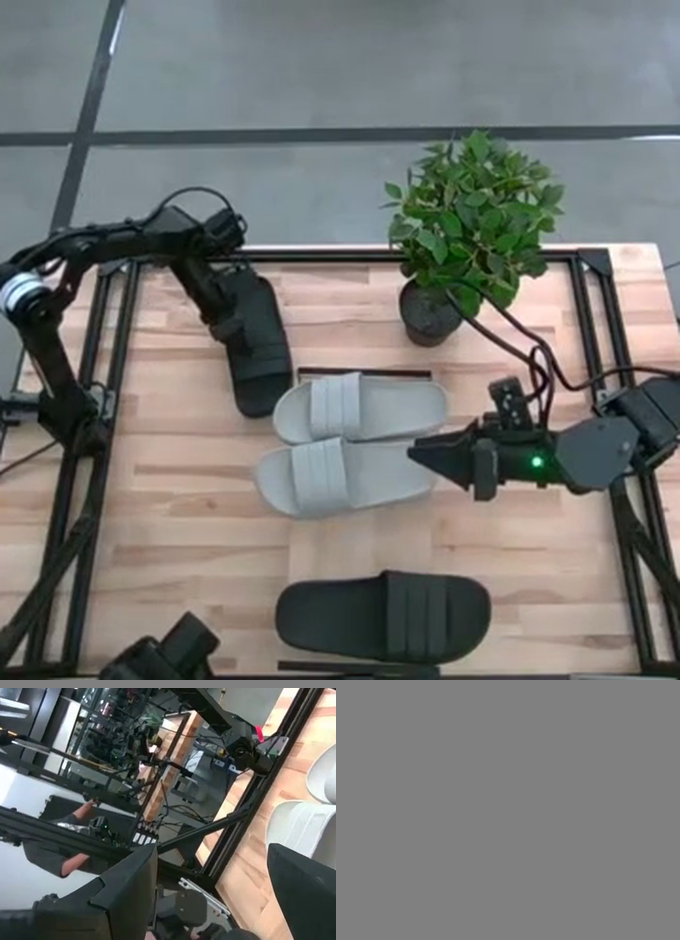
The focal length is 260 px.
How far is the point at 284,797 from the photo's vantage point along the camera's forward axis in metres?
0.590

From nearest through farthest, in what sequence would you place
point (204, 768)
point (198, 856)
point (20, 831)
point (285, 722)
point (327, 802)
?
point (327, 802) < point (20, 831) < point (285, 722) < point (198, 856) < point (204, 768)

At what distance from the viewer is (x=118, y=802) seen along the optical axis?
77.08 inches

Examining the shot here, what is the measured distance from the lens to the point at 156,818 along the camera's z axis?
5.908ft

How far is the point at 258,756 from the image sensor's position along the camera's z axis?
624mm

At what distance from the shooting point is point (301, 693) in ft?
2.116

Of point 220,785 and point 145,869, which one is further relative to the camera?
point 220,785

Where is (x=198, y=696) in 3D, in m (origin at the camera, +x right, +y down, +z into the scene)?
(0.064, -0.247, 0.529)

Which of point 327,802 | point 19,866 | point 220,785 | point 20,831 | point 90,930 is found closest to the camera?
point 90,930

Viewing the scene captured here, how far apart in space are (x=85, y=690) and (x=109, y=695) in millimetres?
418

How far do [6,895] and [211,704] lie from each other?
439.1 cm

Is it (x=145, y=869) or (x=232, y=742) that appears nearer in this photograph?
(x=145, y=869)

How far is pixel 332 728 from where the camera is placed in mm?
525

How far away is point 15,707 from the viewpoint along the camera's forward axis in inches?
133.25

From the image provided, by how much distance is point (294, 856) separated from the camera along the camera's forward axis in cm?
8.6

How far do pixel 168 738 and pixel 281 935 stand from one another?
1.850 metres

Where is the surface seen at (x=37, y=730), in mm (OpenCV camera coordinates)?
(-2311, -1484, 4772)

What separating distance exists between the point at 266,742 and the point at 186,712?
3.973 feet

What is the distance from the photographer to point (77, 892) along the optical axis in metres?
0.069

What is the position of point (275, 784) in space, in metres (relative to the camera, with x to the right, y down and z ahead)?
(0.280, -0.077, 0.638)

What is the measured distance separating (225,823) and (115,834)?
1387 mm

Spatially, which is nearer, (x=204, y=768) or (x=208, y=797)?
(x=208, y=797)

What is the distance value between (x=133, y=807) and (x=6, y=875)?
2924 millimetres
